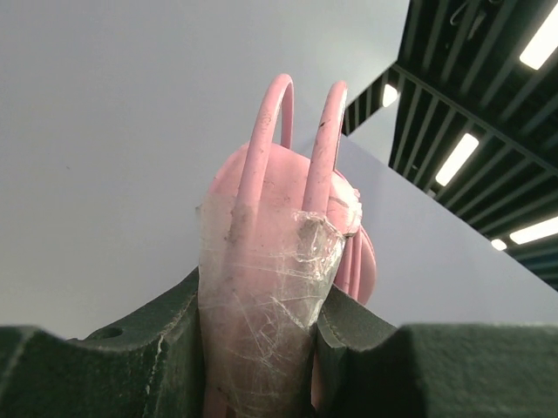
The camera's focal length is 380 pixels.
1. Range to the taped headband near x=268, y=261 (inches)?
Approximately 3.4 in.
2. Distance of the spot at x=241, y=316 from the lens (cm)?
Approximately 8.6 cm.
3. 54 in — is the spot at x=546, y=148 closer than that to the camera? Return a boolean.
False
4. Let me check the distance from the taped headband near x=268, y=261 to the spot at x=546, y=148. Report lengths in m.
Approximately 2.760 m.
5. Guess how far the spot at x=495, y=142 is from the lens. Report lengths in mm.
Approximately 2538 mm.
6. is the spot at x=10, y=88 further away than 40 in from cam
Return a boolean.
False
